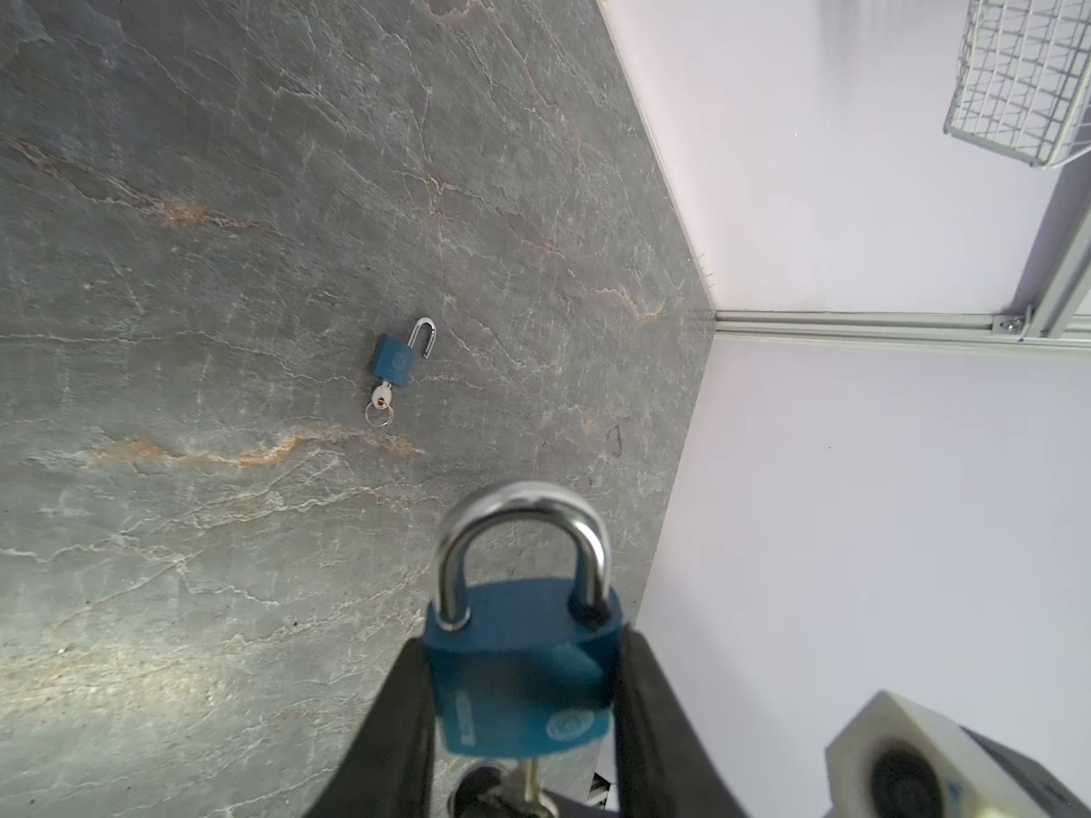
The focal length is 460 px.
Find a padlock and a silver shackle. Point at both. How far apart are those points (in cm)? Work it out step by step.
Padlock: at (521, 640), depth ≈ 8.1 cm
Silver shackle: at (526, 498), depth ≈ 7.7 cm
Difference in the image plane ≈ 2.4 cm
Depth difference = 8.1 - 7.7 = 0.4 cm
Distance = sqrt(difference in the image plane^2 + depth difference^2) = sqrt(2.4^2 + 0.4^2) = 2.4 cm
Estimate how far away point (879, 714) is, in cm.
11.7
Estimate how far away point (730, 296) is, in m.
0.780
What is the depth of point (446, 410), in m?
0.338
